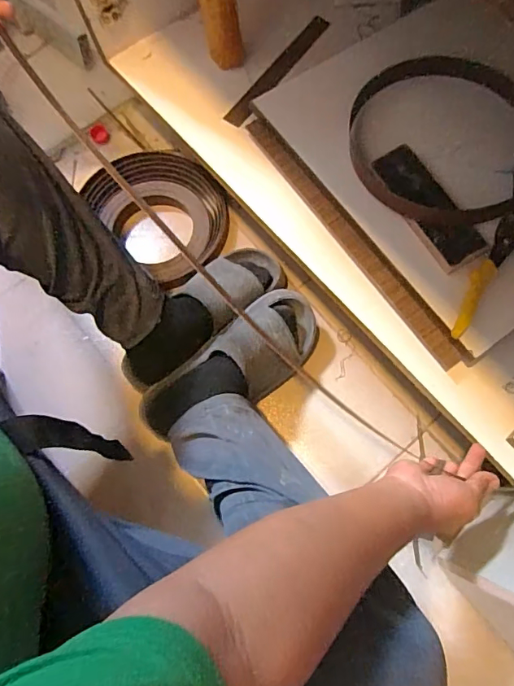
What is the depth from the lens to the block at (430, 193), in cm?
58.6
